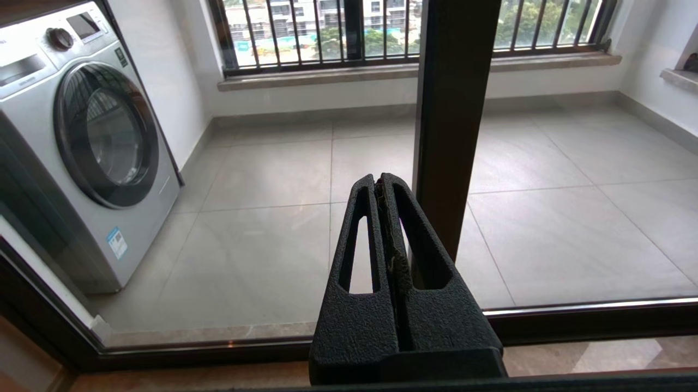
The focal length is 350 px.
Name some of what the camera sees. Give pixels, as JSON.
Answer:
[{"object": "dark upright stile", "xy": [455, 98]}]

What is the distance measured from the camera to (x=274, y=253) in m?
1.316

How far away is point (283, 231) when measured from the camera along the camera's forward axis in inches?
55.26
